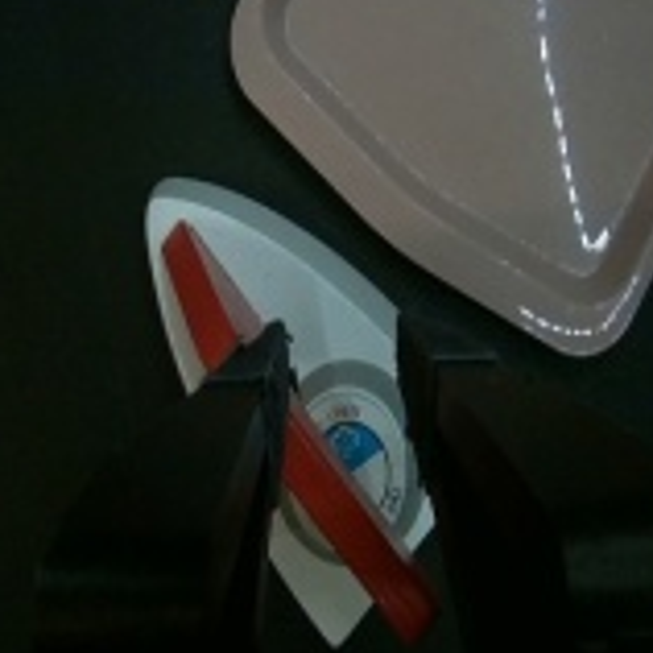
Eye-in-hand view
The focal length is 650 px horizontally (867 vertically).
> Give the depth of the pink board located at (x=518, y=26) relative to the camera. I need it in centimeters. Leave out the unit.
21.2
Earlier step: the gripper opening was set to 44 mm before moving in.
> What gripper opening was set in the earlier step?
The gripper opening was set to 44 mm.
> Ranking point (x=84, y=208) and point (x=92, y=588) by distance from the camera, which comes out farther?
point (x=84, y=208)
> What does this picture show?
A white, pointed object that looks like a toy iron, with a red handle and a round dial, sits between dark gripper jaws on a dark surface, with a shiny pinkish tray nearby.
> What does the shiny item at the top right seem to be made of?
Glossy plastic or ceramic
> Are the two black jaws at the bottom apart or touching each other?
The two jaws are apart, with a gap between them.
